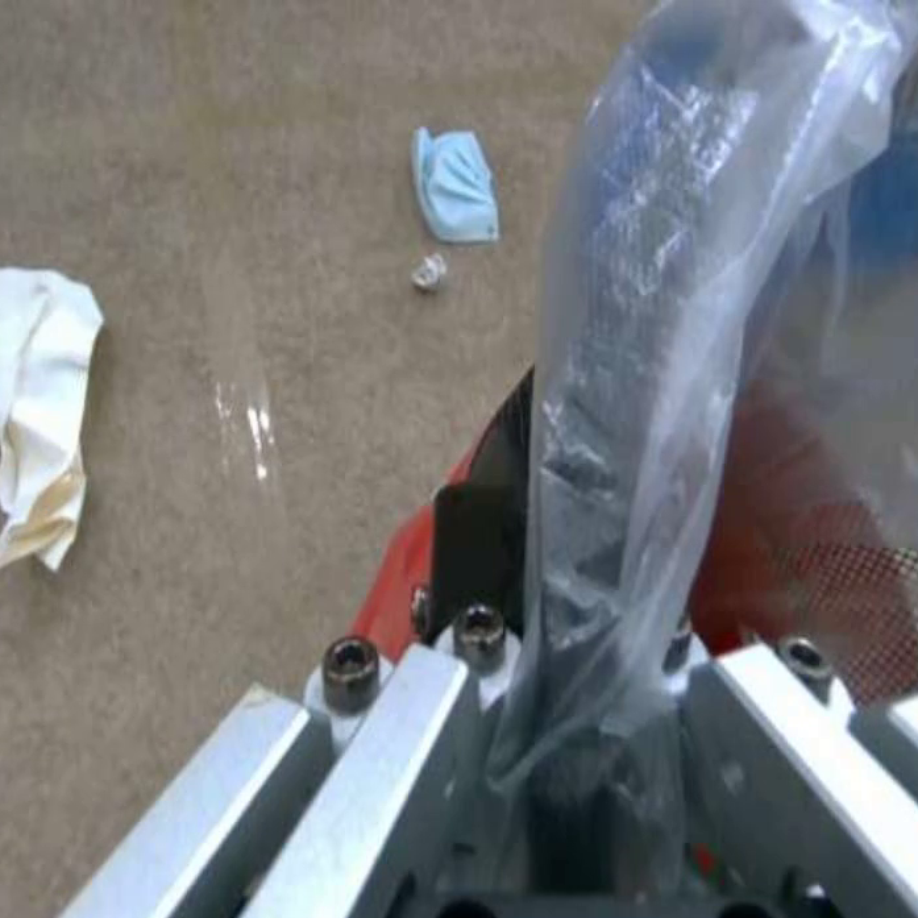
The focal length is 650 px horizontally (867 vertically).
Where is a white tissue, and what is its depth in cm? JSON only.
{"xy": [34, 320], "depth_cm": 48.8}
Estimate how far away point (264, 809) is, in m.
0.075
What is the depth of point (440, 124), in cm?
72.9
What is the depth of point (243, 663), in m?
0.439
